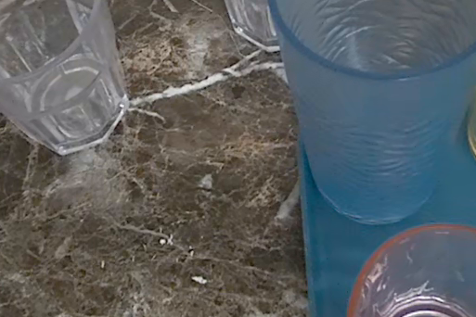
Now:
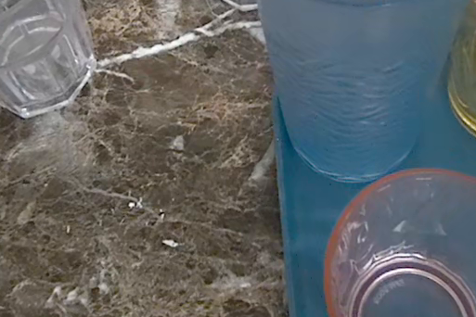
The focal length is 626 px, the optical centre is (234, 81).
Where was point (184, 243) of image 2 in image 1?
[212, 280]
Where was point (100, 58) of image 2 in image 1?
[133, 97]
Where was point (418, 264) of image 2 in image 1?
[437, 307]
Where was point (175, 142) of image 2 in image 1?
[204, 180]
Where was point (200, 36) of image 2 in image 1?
[228, 76]
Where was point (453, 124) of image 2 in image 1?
[473, 169]
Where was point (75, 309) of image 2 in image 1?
out of view
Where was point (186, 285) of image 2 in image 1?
out of view
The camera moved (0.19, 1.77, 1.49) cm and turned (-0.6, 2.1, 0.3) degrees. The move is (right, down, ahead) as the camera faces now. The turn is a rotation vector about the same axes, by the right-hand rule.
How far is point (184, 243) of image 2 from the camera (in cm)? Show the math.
In image 1: (212, 280)
Lens distortion: small, but non-square pixels can throw off triangulation
Estimated depth ≈ 30.3 cm
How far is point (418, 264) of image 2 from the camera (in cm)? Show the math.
In image 1: (437, 307)
Lens distortion: small, but non-square pixels can throw off triangulation
Estimated depth ≈ 27.7 cm
